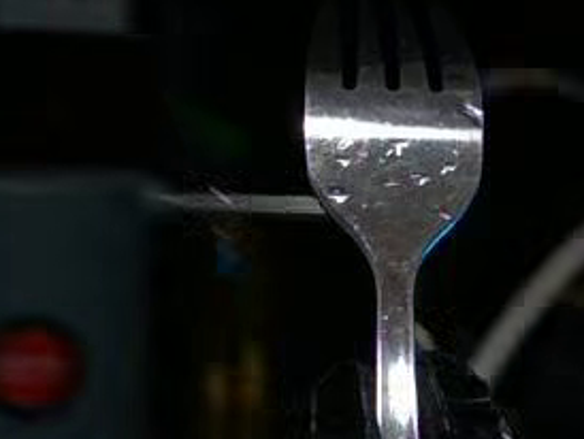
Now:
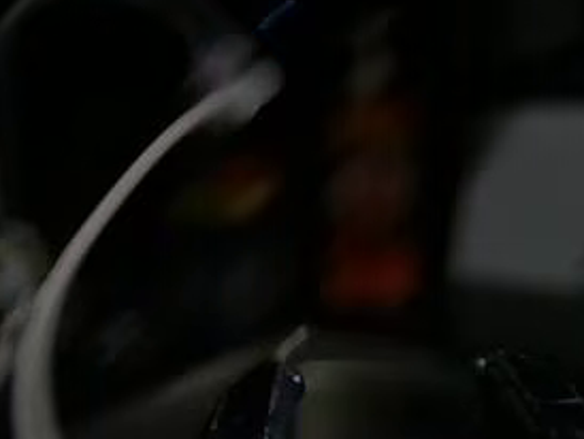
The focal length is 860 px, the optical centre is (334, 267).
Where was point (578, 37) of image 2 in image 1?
out of view
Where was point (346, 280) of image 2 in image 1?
out of view
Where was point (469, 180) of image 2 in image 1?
out of view
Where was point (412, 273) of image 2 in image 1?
out of view
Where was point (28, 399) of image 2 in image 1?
out of view
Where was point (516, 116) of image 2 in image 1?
out of view
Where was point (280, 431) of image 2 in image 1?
on the gripper
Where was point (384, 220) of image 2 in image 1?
out of view
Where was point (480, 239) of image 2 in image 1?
out of view
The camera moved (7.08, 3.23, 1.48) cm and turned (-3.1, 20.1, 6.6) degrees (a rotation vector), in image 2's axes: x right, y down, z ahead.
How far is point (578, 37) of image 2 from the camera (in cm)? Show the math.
In image 1: out of view, so can't triangulate
Estimated depth ≈ 83.8 cm
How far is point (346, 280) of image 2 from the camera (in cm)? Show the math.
In image 1: out of view, so can't triangulate
Estimated depth ≈ 81.6 cm
